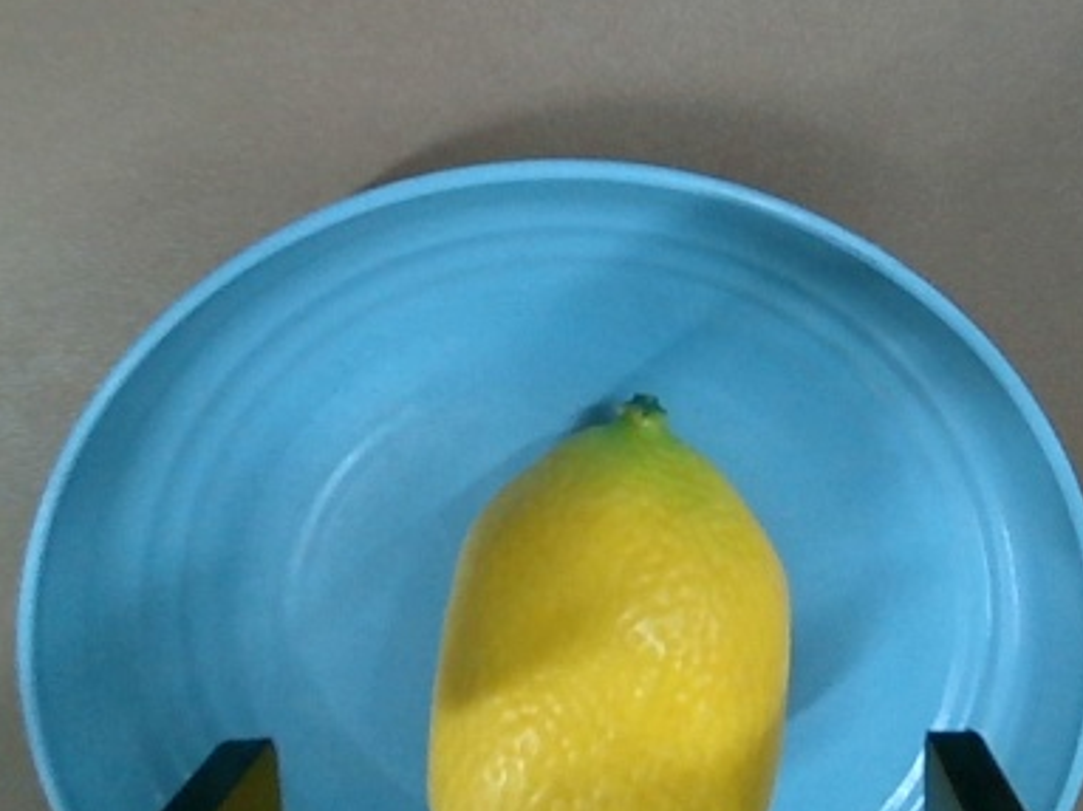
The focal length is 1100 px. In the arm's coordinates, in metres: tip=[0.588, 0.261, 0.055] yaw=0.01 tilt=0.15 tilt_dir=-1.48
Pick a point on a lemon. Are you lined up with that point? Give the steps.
Lemon: pixel (609, 693)
Spot straight below the gripper: (605, 750)
Offset right in the picture ≈ 0.001 m
Offset up in the picture ≈ 0.020 m
Picture right, in the arm's axes = (cos(yaw), sin(yaw)) = (cos(0.01), sin(0.01)) = (1.000, 0.010)
Picture up, in the arm's axes = (-sin(yaw), cos(yaw)) = (-0.010, 1.000)
Move = offset right * picture right + offset up * picture up = 0.001 * (1.000, 0.010) + 0.020 * (-0.010, 1.000) = (0.001, 0.020) m
Target = tip + move = (0.588, 0.261) + (0.001, 0.020) = (0.589, 0.281) m
Length of the move = sqrt(0.001^2 + 0.020^2) = 0.02002 m
Lined up (within 0.02 m)? 0.02002 >= 0.02, so no
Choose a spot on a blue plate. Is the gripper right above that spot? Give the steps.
Blue plate: pixel (270, 481)
Spot straight below the gripper: (605, 750)
Offset right in the picture ≈ -0.061 m
Offset up in the picture ≈ 0.027 m
Picture right, in the arm's axes = (cos(yaw), sin(yaw)) = (cos(0.01), sin(0.01)) = (1.000, 0.010)
Picture up, in the arm's axes = (-sin(yaw), cos(yaw)) = (-0.010, 1.000)
Move = offset right * picture right + offset up * picture up = -0.061 * (1.000, 0.010) + 0.027 * (-0.010, 1.000) = (-0.061, 0.026) m
Target = tip + move = (0.588, 0.261) + (-0.061, 0.026) = (0.527, 0.287) m
Length of the move = sqrt((-0.061)^2 + 0.026^2) = 0.066 m
Lined up (within 0.02 m)? 0.066 >= 0.02, so no
